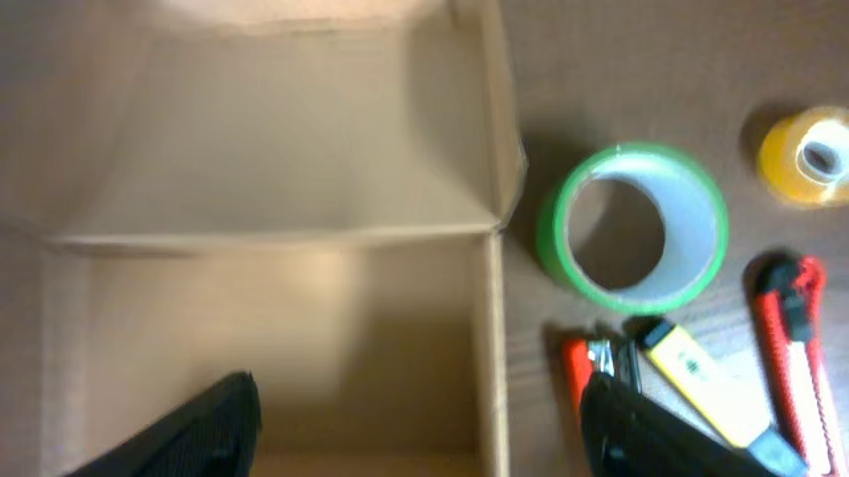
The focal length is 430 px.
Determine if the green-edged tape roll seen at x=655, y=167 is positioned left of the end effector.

no

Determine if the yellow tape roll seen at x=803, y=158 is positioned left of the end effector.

no

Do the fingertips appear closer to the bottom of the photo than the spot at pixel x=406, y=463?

No.

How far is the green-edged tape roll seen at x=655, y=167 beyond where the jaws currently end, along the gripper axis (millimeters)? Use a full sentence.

Looking down the gripper's axis, the fingertips are behind the green-edged tape roll seen at x=655, y=167 by 158 mm.

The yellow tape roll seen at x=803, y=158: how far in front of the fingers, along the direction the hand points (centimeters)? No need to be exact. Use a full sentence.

For the fingertips to be even with the yellow tape roll seen at x=803, y=158, the arm must advance 18 cm.

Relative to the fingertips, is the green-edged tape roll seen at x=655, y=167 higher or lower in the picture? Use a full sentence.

The green-edged tape roll seen at x=655, y=167 is higher in the picture.

